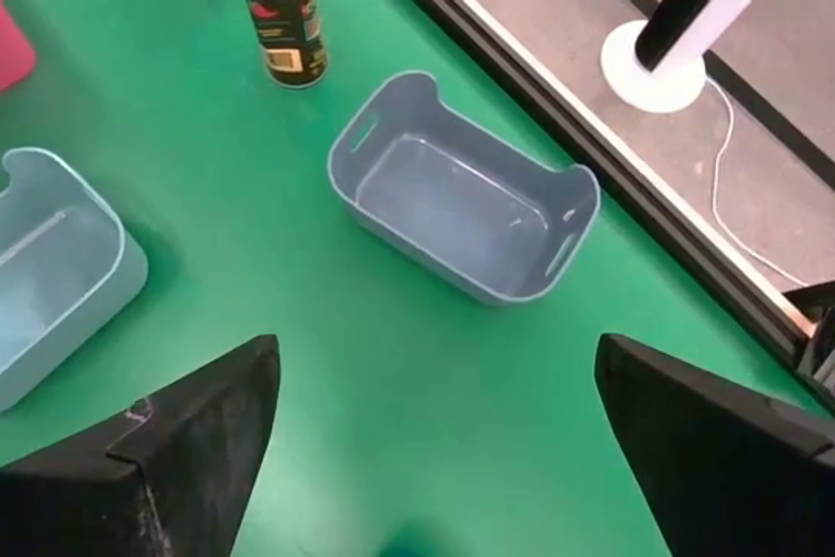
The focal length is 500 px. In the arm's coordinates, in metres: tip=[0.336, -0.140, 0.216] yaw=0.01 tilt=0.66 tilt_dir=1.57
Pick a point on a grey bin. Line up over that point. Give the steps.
Grey bin: at (489, 215)
Spot straight below the gripper: (416, 409)
Error right in the image: about 0.052 m
Error up in the image: about 0.133 m
Image right, in the arm's axes = (cos(yaw), sin(yaw)) = (cos(0.01), sin(0.01)) = (1.000, 0.010)
Image up, in the arm's axes = (-sin(yaw), cos(yaw)) = (-0.010, 1.000)
Move = error right * image right + error up * image up = 0.052 * (1.000, 0.010) + 0.133 * (-0.010, 1.000) = (0.051, 0.134) m
New position = tip + move = (0.336, -0.140) + (0.051, 0.134) = (0.387, -0.006) m
Distance to move = sqrt(0.051^2 + 0.134^2) = 0.143 m
Already lined up (within 0.02 m)? 0.143 >= 0.02, so no
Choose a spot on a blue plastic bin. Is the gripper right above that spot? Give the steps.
Blue plastic bin: at (36, 269)
Spot straight below the gripper: (416, 409)
Error right in the image: about -0.252 m
Error up in the image: about 0.087 m
Image right, in the arm's axes = (cos(yaw), sin(yaw)) = (cos(0.01), sin(0.01)) = (1.000, 0.010)
Image up, in the arm's axes = (-sin(yaw), cos(yaw)) = (-0.010, 1.000)
Move = error right * image right + error up * image up = -0.252 * (1.000, 0.010) + 0.087 * (-0.010, 1.000) = (-0.253, 0.084) m
New position = tip + move = (0.336, -0.140) + (-0.253, 0.084) = (0.083, -0.056) m
Distance to move = sqrt((-0.253)^2 + 0.084^2) = 0.267 m
Lined up (within 0.02 m)? 0.267 >= 0.02, so no
